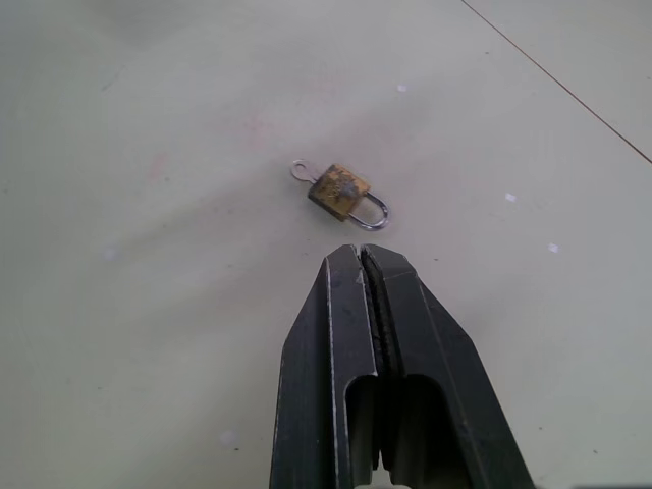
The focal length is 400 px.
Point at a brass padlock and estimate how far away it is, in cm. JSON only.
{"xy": [338, 191], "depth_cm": 19.6}
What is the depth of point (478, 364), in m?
0.06
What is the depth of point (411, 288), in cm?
7.2
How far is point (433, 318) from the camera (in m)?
0.07
